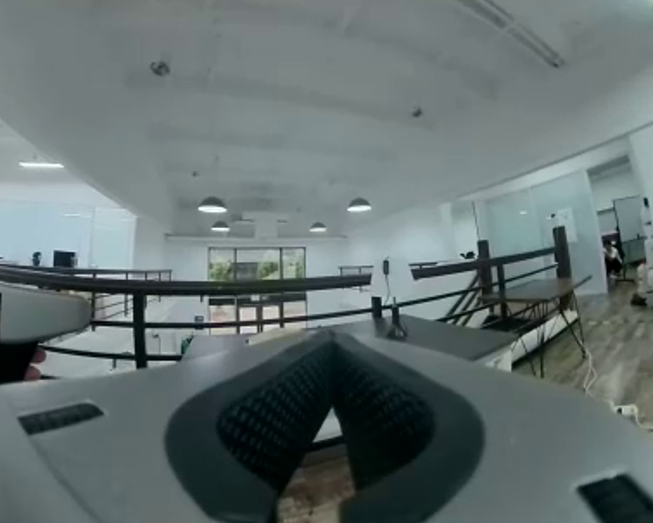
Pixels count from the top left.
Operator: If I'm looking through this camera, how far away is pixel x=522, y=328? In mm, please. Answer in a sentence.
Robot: The range from the camera to pixel x=522, y=328 is 2368 mm.
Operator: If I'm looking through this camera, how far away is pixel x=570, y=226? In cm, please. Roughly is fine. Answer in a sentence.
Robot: The distance from the camera to pixel x=570, y=226 is 393 cm.
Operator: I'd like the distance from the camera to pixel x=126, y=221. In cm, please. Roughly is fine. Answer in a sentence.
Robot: The distance between the lens and pixel x=126, y=221 is 467 cm.
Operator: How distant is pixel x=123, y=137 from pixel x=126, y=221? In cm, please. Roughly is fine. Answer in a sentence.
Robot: Taking depth into account, pixel x=126, y=221 and pixel x=123, y=137 are 185 cm apart.
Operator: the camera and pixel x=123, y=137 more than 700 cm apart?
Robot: nope
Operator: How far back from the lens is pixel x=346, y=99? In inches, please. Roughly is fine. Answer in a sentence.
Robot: Pixel x=346, y=99 has a depth from the camera of 135 in.
